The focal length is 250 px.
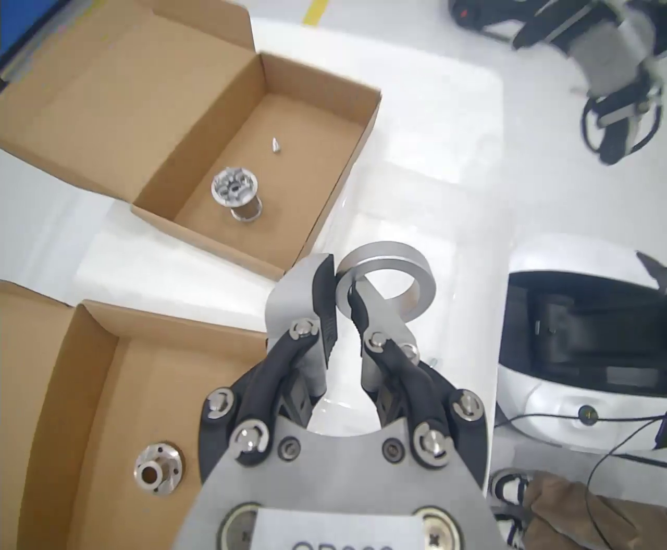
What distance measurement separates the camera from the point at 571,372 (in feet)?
1.89

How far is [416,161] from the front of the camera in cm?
41.1

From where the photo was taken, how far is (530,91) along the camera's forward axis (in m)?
1.25

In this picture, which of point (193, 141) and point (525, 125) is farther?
point (525, 125)

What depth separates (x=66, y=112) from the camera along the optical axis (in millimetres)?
301

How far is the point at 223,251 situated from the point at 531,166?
1.41 meters

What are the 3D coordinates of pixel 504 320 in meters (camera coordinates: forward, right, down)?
(0.642, 0.454, 0.115)

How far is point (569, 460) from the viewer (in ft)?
2.49

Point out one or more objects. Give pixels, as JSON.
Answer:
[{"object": "metal ring", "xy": [387, 282]}]

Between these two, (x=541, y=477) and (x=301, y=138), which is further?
(x=541, y=477)

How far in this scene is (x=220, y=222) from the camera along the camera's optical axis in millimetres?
365

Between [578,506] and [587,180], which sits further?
[587,180]

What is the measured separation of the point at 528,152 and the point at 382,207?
1.23 meters

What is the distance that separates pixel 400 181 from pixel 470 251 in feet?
0.51

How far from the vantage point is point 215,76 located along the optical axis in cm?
34.5

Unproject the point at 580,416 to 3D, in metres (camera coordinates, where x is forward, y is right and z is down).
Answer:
(0.497, 0.545, 0.307)

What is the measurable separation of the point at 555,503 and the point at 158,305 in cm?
108.0

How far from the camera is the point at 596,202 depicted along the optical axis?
1.04 meters
